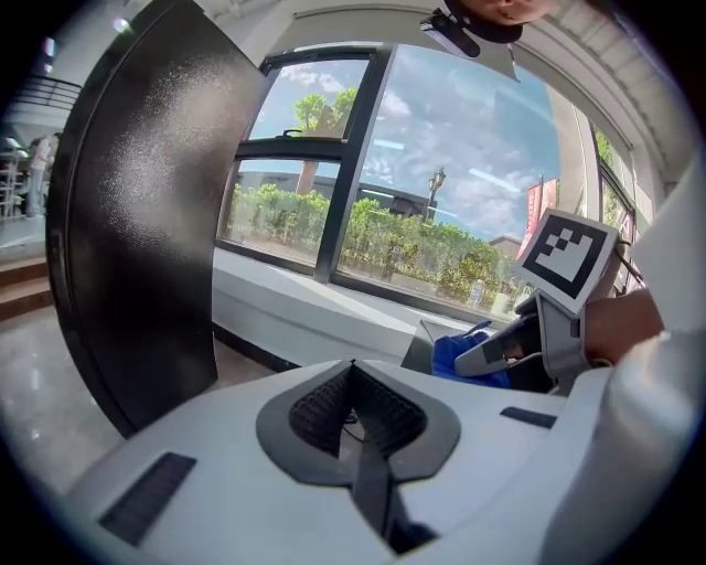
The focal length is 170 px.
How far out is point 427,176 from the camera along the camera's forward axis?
72.8cm

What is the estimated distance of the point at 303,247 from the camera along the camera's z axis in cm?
89.7

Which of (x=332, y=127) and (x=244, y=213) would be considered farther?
(x=244, y=213)

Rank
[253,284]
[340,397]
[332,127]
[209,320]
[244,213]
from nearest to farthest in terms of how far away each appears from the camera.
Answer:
[340,397]
[209,320]
[253,284]
[332,127]
[244,213]

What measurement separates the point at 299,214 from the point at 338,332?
2.229 ft

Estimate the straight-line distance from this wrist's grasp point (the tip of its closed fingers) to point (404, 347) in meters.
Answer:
0.460

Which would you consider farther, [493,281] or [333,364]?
[493,281]

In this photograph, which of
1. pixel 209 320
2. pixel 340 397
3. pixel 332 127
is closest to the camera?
pixel 340 397

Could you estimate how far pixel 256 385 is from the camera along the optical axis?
0.226 feet

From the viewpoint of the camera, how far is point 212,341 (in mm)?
447

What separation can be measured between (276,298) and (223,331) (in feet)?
1.357

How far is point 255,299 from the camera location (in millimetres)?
576

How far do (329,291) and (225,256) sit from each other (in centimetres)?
62.8

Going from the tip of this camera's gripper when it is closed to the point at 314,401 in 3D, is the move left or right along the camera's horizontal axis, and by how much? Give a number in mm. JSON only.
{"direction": "left", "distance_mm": 26}

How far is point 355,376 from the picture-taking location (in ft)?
0.321

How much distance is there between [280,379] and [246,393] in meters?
0.020

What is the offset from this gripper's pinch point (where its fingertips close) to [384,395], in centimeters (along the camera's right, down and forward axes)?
(0.9, 0.5, -3.5)

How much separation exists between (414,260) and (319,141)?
0.791m

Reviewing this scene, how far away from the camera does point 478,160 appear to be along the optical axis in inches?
25.66

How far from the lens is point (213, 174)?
295mm

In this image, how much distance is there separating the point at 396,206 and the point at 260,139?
902 millimetres

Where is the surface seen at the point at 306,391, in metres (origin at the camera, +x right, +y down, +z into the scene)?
(-0.021, 0.051, 0.069)

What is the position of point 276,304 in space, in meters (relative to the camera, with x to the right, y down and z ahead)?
(-0.267, 0.080, 0.563)

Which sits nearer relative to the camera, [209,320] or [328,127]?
[209,320]

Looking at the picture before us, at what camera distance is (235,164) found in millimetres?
878

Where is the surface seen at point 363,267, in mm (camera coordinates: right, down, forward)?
(63, -74, 881)

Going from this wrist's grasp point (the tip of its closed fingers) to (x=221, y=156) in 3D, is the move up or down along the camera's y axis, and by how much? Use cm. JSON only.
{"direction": "up", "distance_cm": 36.2}
